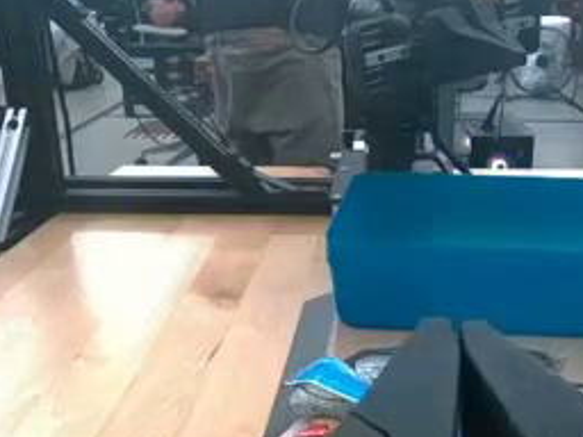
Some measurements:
camera depth of the spot at pixel (529, 337)	49.7 centimeters
foreground pick, the spot at pixel (112, 199) vs the spot at pixel (518, 281)	the spot at pixel (518, 281)
camera depth of the spot at pixel (121, 308)	58.0 centimeters
the spot at pixel (511, 274) depth (from camera)	48.2 centimeters
the spot at pixel (176, 301) distance to camera	58.7 centimeters
3D distance between the spot at pixel (518, 281) and the spot at pixel (176, 301)	26.4 centimeters
sensor-to-spot at pixel (308, 317) distance	54.8 centimeters
Euclidean the spot at pixel (529, 337)–the spot at pixel (511, 274)	5.2 centimeters
